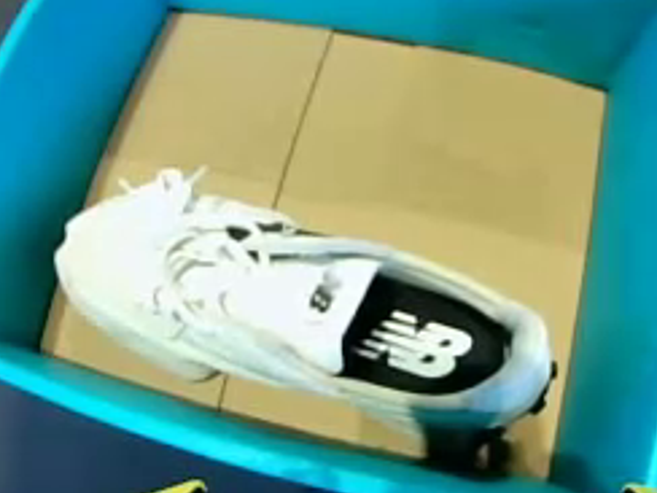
If your eyes travel down the frame, which of the shoebox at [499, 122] or the tongue is the final one they meet?
the tongue
If pixels are streamed from the bottom row upward, does the shoebox arrive after the shoe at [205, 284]?
yes
With left and right reversed by mistake, which of the shoebox or the tongue would be picked as 'the one on the left'?
the shoebox
If the right half of the photo were blacked out, could you still see the shoebox?
no
On which side should I place a label so it sits over the shoe, right or left?
left
If the shoe and the shoebox were towed in a line straight toward the camera, would the shoe be in front?
yes
